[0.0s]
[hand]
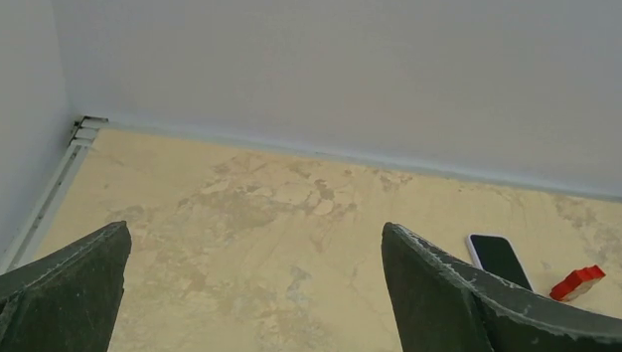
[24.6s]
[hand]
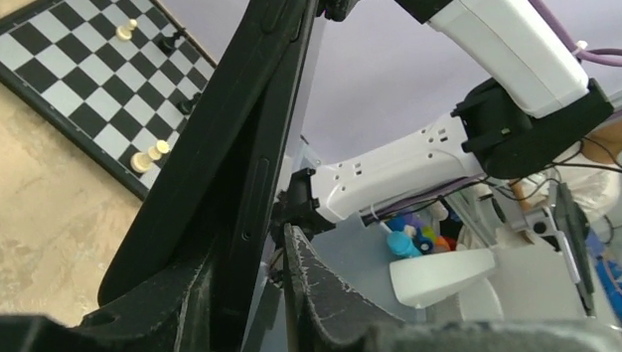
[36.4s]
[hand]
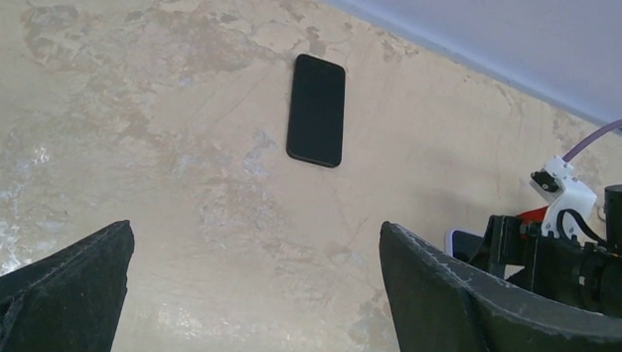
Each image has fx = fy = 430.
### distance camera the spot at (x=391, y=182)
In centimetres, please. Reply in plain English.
Around 55.8 centimeters.

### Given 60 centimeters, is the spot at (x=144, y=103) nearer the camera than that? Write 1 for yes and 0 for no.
1

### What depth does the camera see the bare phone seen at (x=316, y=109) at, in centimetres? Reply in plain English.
Somewhere near 53.5 centimeters.

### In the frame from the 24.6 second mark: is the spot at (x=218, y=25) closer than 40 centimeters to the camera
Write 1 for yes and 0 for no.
0

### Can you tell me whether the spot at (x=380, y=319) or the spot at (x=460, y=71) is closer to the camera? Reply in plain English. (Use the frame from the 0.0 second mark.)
The nearer one is the spot at (x=380, y=319).

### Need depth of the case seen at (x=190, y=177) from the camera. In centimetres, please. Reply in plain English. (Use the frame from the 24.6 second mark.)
9.4 centimeters, roughly.

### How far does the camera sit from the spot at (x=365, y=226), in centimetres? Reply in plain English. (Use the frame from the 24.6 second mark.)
The depth is 93.3 centimeters.

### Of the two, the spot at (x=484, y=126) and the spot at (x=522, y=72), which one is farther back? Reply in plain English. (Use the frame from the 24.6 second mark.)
The spot at (x=484, y=126) lies farther out.

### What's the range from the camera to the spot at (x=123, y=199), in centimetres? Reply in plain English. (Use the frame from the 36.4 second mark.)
That's 40.4 centimeters.

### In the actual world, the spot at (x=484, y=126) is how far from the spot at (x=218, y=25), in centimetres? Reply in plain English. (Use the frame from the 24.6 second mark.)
It's about 49.6 centimeters.

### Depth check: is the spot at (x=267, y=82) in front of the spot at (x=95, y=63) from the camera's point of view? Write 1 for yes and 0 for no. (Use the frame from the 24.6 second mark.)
1

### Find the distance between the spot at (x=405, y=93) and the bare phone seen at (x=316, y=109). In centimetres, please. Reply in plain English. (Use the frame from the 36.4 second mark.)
Roughly 16.1 centimeters in a straight line.

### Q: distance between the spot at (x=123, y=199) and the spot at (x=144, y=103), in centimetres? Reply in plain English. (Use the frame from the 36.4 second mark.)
roughly 10.7 centimeters

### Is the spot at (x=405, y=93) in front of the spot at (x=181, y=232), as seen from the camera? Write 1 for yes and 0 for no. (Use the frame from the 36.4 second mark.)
0

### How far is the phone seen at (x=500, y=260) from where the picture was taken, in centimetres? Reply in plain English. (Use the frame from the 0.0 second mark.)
About 69.8 centimeters from the camera.

